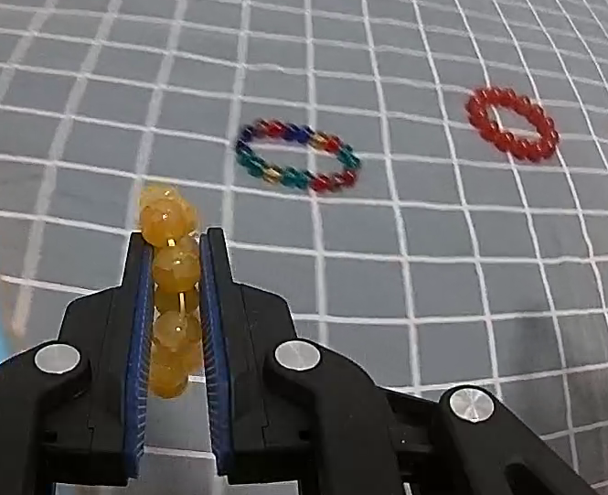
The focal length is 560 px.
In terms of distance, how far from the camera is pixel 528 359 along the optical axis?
306 millimetres

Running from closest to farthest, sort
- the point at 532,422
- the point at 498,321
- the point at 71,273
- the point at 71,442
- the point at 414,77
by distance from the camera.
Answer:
the point at 71,442 → the point at 71,273 → the point at 532,422 → the point at 498,321 → the point at 414,77

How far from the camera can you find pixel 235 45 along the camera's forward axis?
0.38 meters

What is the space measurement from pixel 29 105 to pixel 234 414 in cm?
29.9

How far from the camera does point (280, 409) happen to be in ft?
0.25

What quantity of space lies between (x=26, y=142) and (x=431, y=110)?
0.895ft

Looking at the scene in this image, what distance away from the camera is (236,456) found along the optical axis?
0.229 ft

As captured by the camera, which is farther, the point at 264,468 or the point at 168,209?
the point at 168,209

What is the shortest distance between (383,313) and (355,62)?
19.7cm

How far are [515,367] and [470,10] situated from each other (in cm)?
33.8

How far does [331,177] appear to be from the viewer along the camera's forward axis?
0.33m

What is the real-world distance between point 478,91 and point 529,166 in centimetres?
7.3

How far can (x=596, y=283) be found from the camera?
0.34 meters

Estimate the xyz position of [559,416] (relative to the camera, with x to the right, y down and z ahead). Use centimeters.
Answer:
(15.0, 10.3, 29.3)

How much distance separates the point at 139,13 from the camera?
1.230 ft

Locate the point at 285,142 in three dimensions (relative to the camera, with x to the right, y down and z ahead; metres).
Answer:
(-0.011, -0.064, 0.342)

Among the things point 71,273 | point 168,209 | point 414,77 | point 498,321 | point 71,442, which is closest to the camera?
point 71,442

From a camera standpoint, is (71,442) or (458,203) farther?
(458,203)

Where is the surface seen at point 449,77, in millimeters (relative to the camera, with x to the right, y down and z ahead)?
(117, -125, 416)

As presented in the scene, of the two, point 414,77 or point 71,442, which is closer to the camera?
point 71,442

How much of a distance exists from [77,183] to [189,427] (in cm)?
14.5

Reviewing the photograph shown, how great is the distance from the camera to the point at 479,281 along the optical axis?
32.3cm

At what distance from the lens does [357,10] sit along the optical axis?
43.9 centimetres
